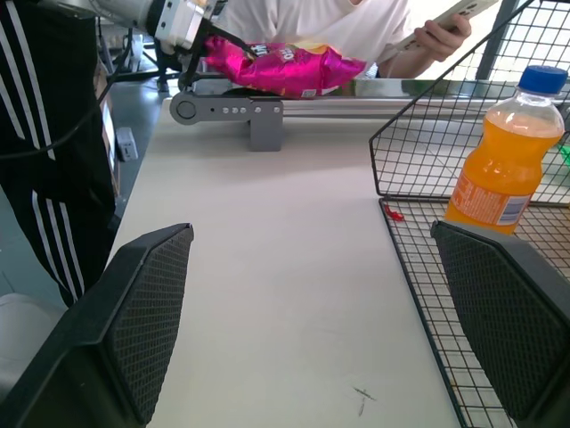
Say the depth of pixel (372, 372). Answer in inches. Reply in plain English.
From the lens, pixel (372, 372) is about 9.3 inches away.
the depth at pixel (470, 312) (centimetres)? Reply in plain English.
Measured from the camera, pixel (470, 312) is 8.1 centimetres away.
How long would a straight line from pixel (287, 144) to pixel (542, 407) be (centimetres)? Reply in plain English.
The distance separating pixel (287, 144) and pixel (542, 407) is roughly 46.9 centimetres.
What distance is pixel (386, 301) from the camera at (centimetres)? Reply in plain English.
The depth of pixel (386, 301) is 28.5 centimetres.
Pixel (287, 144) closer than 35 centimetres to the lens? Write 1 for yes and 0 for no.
0
